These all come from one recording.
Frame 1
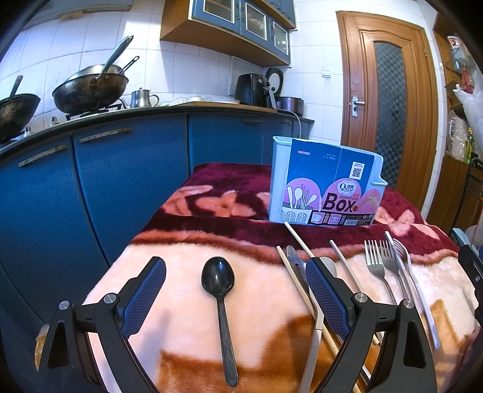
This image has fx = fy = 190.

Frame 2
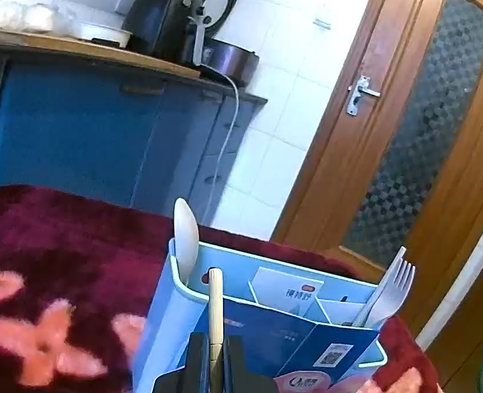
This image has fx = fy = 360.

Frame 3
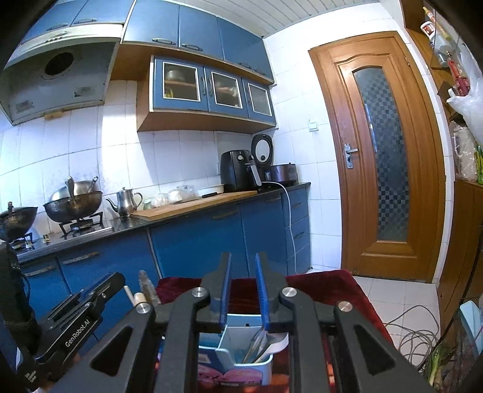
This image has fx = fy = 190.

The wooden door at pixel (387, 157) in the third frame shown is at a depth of 0.93 metres.
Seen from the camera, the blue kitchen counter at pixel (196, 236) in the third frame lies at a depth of 0.76 metres.
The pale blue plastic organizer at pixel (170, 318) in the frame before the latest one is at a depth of 0.19 metres.
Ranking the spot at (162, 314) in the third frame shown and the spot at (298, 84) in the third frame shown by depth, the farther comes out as the spot at (298, 84) in the third frame shown.
